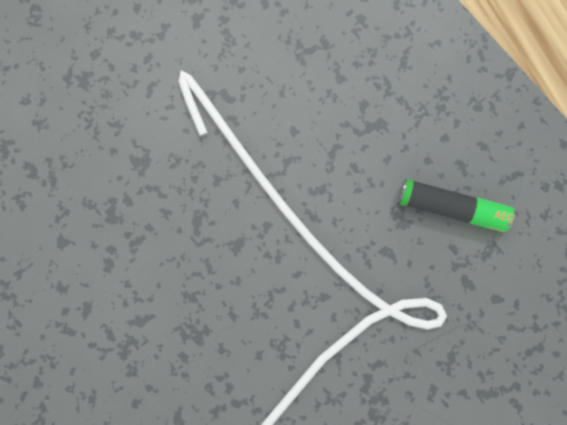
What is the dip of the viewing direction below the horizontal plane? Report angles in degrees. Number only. 84
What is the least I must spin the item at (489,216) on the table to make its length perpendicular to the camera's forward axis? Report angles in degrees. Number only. 15
